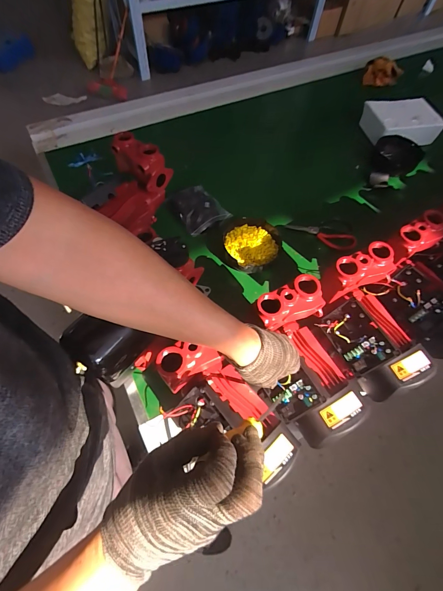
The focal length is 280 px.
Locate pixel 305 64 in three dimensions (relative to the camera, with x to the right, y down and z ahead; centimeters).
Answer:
(32.0, -88.3, 107.8)

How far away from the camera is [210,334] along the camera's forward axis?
12.78 inches

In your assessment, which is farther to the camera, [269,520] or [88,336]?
[269,520]

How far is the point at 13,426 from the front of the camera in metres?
0.231

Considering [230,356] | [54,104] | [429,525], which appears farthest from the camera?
[54,104]

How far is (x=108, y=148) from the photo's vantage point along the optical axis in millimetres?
860

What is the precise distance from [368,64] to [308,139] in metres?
0.314

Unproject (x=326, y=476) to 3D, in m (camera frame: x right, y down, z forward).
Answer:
(0.418, 0.719, 1.119)

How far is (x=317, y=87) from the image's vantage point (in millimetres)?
1056

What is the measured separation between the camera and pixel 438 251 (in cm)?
60.1

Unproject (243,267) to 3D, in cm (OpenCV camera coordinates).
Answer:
(5.0, -6.4, 65.8)

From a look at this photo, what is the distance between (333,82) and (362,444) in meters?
1.422

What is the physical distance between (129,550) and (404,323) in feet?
1.859

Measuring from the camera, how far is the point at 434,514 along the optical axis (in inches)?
42.45

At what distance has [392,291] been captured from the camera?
1.874 ft

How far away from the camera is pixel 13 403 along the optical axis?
0.735ft

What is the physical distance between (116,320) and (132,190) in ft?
1.484

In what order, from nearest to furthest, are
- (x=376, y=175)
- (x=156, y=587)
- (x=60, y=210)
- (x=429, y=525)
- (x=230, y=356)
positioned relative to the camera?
(x=60, y=210)
(x=230, y=356)
(x=376, y=175)
(x=156, y=587)
(x=429, y=525)

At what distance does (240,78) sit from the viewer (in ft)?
3.466

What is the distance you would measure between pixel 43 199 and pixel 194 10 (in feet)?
8.329

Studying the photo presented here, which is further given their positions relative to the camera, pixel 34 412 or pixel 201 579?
pixel 201 579

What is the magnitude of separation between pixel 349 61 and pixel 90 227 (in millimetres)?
1350

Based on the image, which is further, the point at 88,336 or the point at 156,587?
the point at 156,587
